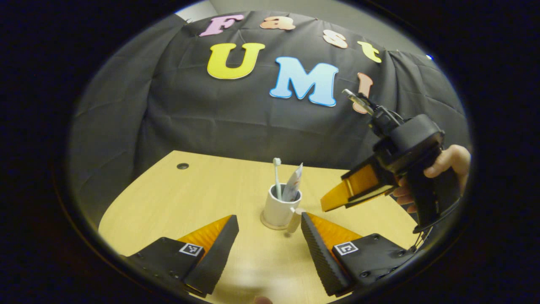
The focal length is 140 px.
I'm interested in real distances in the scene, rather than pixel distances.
The distance of the spot at pixel (x=352, y=214) from the spot at pixel (x=251, y=139) is about 66.8 cm.
Between the spot at pixel (x=254, y=120) and the spot at pixel (x=333, y=234), the lens is nearest to the spot at pixel (x=333, y=234).
Looking at the spot at pixel (x=352, y=214) and the spot at pixel (x=358, y=141), what sits nearer the lens is the spot at pixel (x=352, y=214).
The distance between the lens and the spot at pixel (x=331, y=119) is 75.2 cm.
The spot at pixel (x=251, y=139) sits 77.2 cm from the camera.
